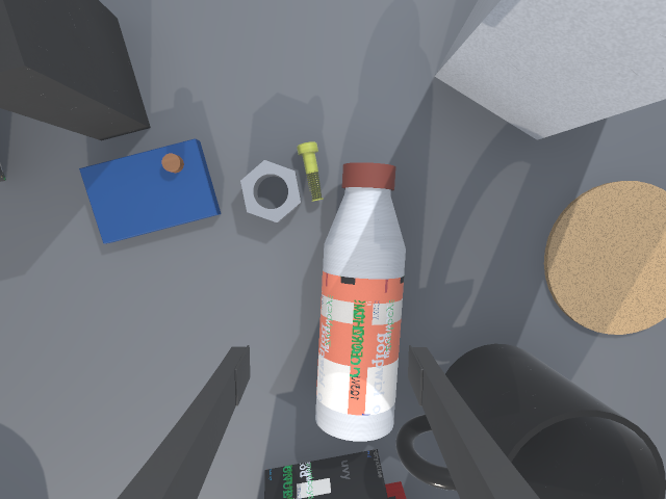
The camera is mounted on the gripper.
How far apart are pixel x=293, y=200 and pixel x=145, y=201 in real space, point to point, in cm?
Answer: approx. 9 cm
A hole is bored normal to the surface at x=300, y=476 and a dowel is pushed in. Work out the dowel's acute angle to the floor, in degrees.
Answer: approx. 29 degrees
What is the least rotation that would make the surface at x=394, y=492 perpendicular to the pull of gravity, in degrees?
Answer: approx. 90 degrees
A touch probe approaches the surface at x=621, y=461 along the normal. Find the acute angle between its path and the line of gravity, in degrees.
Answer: approx. 90 degrees
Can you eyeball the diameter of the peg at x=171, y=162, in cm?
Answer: approx. 1 cm
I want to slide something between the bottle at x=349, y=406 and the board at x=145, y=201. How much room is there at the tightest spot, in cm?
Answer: approx. 7 cm
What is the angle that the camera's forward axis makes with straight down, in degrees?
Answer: approx. 6 degrees
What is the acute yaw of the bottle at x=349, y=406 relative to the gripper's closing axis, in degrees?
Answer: approx. 87 degrees
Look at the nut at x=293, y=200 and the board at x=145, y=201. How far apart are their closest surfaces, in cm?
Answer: approx. 2 cm
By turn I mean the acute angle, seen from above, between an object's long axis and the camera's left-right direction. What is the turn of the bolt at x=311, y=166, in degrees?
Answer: approx. 79 degrees
